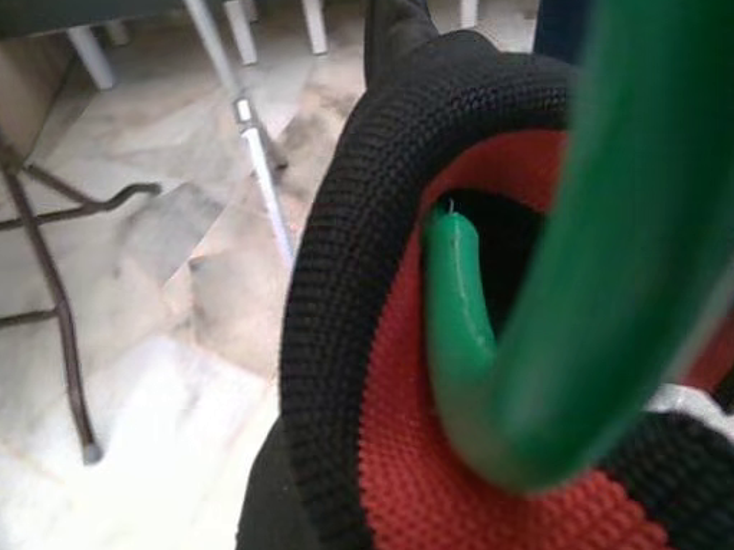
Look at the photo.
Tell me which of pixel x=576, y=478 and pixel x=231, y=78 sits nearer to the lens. pixel x=576, y=478
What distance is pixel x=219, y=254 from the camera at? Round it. 109 centimeters
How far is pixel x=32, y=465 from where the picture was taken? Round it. 86 centimeters
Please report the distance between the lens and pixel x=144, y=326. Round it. 100 centimeters
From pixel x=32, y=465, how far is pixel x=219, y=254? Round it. 46 centimeters
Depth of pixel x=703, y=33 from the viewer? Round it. 6 centimeters
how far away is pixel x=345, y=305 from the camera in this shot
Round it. 6 centimeters
